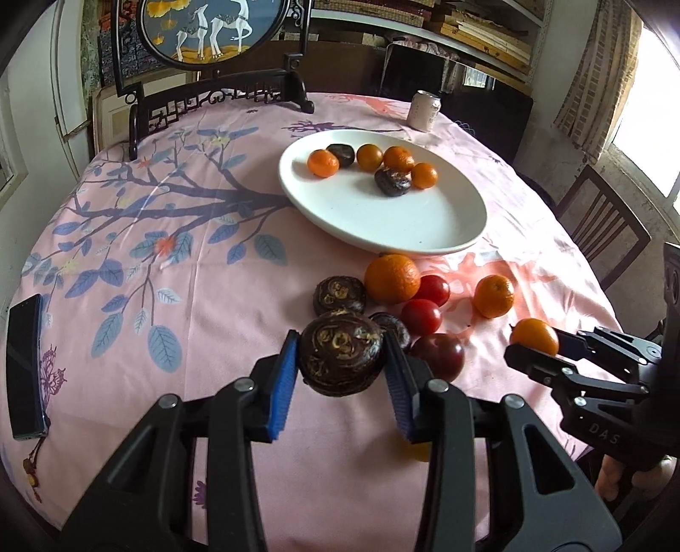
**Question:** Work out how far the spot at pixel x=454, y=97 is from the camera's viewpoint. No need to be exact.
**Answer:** 103 cm

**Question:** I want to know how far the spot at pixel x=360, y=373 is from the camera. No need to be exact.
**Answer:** 10 cm

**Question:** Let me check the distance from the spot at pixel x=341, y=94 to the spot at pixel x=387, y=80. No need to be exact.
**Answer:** 57 cm

